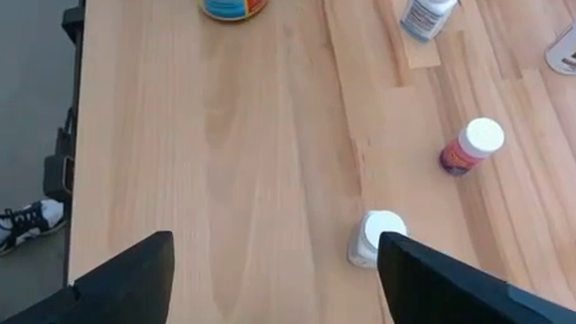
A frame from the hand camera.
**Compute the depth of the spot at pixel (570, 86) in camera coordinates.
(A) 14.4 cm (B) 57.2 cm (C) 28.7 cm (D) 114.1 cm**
B

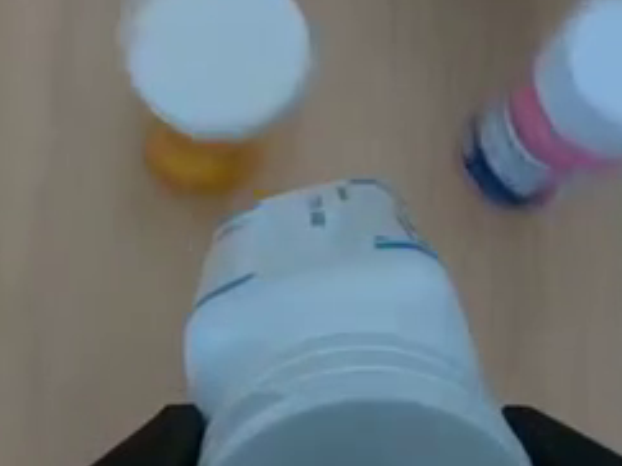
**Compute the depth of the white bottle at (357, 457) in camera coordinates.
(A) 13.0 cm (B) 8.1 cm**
B

